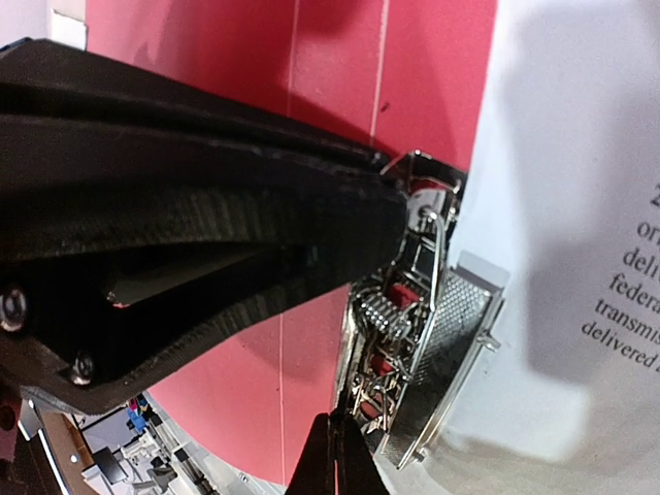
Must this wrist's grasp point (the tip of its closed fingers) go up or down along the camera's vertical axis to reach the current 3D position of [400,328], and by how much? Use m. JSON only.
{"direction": "up", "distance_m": 0.033}

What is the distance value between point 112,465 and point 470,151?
13.218 feet

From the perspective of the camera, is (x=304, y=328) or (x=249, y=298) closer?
(x=249, y=298)

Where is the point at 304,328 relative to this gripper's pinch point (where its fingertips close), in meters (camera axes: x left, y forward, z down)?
(0.010, 0.018, -0.026)

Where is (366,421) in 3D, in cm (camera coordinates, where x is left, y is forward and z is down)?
(-1.1, 10.0, 5.4)

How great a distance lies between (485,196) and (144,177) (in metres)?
0.058

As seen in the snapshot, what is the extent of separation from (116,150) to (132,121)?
12 millimetres

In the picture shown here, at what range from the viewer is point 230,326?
0.205 feet

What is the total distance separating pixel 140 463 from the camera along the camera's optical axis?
8.729ft

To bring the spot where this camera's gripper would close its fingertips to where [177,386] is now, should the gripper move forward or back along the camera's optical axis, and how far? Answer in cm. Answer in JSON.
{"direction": "forward", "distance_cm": 13.6}

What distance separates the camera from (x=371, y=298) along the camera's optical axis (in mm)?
85

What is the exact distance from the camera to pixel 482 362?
7.3cm

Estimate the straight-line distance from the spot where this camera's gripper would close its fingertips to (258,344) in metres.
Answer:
0.054

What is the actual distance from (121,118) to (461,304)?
73 mm

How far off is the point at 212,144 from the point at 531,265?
0.061m

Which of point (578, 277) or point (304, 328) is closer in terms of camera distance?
point (578, 277)

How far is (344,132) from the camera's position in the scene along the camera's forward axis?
7.6cm

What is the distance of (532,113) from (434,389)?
66mm

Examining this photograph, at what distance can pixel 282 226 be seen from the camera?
50mm

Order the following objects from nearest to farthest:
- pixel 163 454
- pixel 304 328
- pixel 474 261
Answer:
pixel 474 261, pixel 304 328, pixel 163 454

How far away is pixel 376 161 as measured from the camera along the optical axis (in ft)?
0.229

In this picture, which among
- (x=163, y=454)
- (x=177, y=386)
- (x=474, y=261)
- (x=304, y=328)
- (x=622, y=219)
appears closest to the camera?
(x=622, y=219)

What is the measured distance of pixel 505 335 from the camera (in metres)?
0.068

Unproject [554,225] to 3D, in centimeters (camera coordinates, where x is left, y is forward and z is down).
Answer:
(-4.1, 5.6, -0.4)

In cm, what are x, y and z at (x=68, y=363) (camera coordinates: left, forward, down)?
(5.1, 5.2, 2.3)

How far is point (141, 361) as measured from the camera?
0.198 ft

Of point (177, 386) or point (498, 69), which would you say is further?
point (177, 386)
